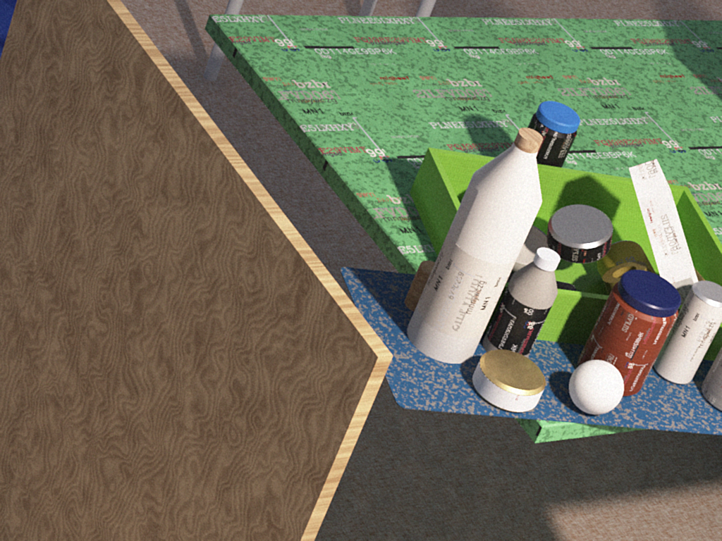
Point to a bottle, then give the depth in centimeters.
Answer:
(524, 306), 283.5 centimeters

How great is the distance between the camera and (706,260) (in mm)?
3167

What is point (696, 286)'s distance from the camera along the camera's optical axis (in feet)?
9.573

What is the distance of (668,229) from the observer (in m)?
2.984

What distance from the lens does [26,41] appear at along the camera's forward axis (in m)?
3.177

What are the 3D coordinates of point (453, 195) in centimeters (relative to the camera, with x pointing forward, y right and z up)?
(302.2, 12.0, 9.7)

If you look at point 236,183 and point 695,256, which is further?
point 695,256

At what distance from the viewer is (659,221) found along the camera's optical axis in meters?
2.993

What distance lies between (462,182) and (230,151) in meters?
0.459

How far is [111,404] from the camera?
3.037 meters

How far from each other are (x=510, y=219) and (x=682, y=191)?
59.0 cm

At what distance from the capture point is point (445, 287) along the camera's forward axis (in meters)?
2.792

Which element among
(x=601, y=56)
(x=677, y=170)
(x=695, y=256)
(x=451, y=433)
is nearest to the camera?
(x=695, y=256)

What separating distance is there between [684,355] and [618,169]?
52.1cm

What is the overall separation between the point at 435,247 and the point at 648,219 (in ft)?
0.914

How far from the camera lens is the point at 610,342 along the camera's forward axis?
286.5 cm

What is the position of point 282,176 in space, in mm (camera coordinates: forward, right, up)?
(4570, -154, 185)

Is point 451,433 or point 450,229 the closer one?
point 450,229
